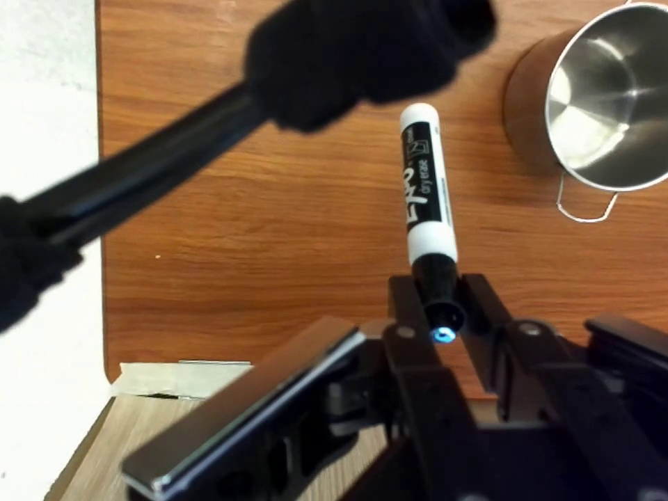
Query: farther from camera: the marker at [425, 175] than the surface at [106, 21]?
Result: nope
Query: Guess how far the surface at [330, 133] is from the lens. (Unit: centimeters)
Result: 32.5 cm
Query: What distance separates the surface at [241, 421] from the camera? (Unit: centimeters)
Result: 9.4 cm
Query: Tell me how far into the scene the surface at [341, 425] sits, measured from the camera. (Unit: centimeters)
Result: 11.8 cm
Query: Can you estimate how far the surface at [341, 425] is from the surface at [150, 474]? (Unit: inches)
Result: 1.9 in
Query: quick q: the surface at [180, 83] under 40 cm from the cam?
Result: yep
